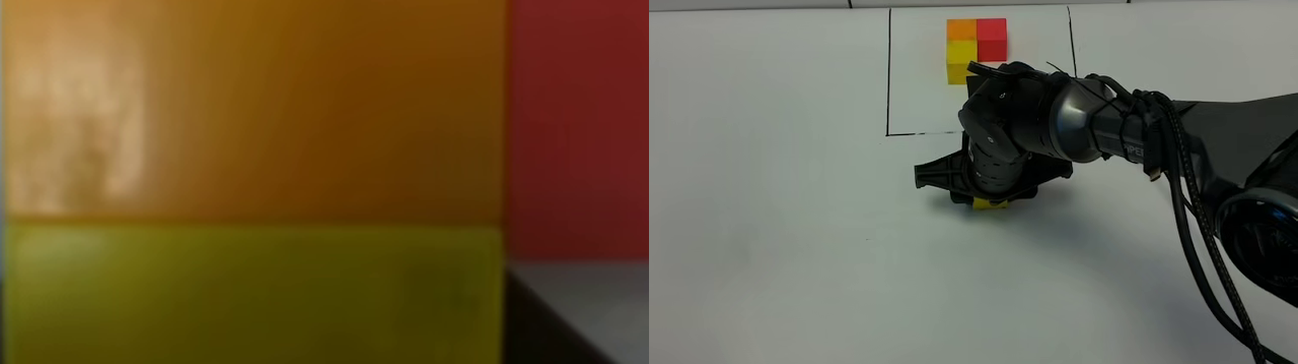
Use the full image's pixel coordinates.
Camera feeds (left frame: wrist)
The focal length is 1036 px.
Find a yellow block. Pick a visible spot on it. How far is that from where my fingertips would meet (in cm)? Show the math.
Where the fingertips would meet: at (235, 312), depth ≈ 12.0 cm
Yellow block: at (250, 333), depth ≈ 9.7 cm
Ahead = object depth - fingertip depth = 9.7 - 12.0 = -2.3 cm
Right of the fingertips ≈ 0.1 cm
Down from the fingertips ≈ -0.4 cm
Total distance = sqrt(ahead^2 + right^2 + down^2) = sqrt((-2.3)^2 + 0.1^2 + (-0.4)^2) = 2.3 cm
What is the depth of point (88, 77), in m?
0.095
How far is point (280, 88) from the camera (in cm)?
9.5
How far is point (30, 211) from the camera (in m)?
0.096
